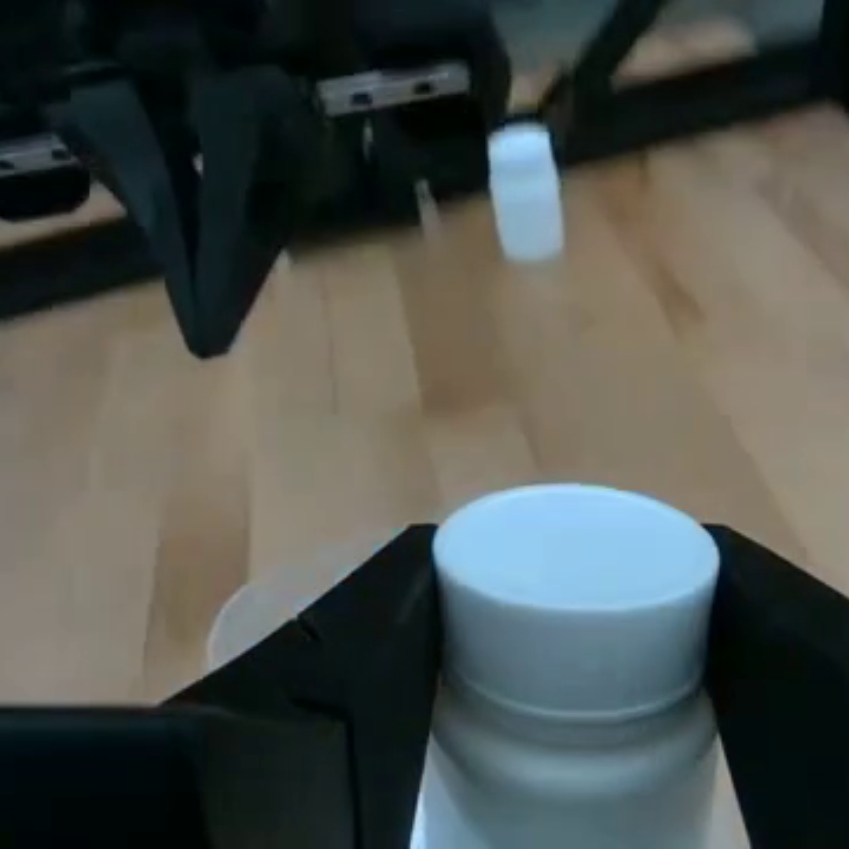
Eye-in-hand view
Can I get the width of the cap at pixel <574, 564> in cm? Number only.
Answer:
3.2
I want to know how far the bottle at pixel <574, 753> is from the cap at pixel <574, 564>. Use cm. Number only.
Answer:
2.2
